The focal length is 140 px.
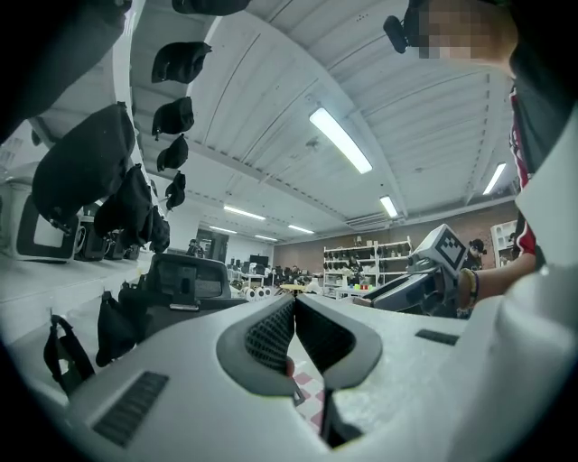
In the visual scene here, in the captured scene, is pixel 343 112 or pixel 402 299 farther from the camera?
pixel 343 112

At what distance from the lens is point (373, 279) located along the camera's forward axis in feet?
11.46

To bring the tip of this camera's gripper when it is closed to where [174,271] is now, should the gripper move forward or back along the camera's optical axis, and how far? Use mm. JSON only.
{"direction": "forward", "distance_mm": 238}

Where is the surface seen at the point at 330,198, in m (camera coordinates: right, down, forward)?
(0.989, -0.750, 3.359)

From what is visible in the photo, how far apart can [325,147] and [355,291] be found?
2367 millimetres

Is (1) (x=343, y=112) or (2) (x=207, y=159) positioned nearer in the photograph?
(1) (x=343, y=112)

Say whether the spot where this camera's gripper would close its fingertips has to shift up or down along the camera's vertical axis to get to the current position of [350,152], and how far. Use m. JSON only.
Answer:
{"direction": "up", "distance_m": 0.989}

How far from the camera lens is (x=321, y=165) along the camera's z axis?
2.26 meters

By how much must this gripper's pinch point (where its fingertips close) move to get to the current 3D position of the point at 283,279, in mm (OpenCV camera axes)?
(-305, 1808, 4659)

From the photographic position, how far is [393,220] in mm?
3551

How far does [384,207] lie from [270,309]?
4.37 meters

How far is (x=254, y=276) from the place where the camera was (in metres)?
4.35

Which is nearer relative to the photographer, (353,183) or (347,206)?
(353,183)

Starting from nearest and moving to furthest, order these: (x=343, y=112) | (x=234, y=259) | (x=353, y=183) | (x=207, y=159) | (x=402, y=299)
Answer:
(x=402, y=299) < (x=343, y=112) < (x=207, y=159) < (x=353, y=183) < (x=234, y=259)

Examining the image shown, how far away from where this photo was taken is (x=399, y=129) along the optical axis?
129.5 centimetres

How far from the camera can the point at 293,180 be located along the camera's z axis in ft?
9.07

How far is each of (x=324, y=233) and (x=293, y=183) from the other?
2.66 metres

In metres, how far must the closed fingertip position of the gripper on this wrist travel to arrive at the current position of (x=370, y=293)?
0.18

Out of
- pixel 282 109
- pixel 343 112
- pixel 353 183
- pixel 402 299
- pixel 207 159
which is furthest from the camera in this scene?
pixel 353 183

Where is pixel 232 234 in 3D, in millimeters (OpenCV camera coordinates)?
(-2072, 208, 4581)

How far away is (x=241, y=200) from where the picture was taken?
366.1 cm

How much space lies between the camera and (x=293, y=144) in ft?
6.12

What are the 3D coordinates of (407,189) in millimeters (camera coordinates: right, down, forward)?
(2634, -891, 2467)

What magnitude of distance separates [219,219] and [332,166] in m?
3.95

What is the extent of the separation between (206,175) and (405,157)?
150.59 inches

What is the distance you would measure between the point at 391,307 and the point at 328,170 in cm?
255.2

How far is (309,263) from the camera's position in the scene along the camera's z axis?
481.3 centimetres
